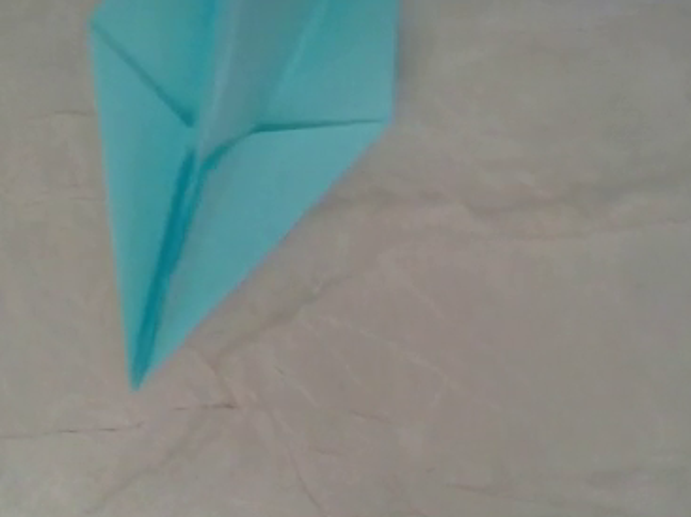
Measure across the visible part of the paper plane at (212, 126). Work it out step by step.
Physical span ≈ 10.6 cm
Endpoints: (100, 126), (385, 126)
Apparent span = 385 − 100 = 285 px
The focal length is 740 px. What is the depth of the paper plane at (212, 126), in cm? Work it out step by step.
Depth = focal length × physical span / apparent span = 740 × 10.6 / 285 = 27.5 cm
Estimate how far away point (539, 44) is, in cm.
27.2
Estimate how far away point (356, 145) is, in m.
0.275
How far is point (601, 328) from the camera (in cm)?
27.8
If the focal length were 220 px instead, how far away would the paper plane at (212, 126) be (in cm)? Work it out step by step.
Depth = focal length × physical span / apparent span = 220 × 10.6 / 285 = 8.2 cm
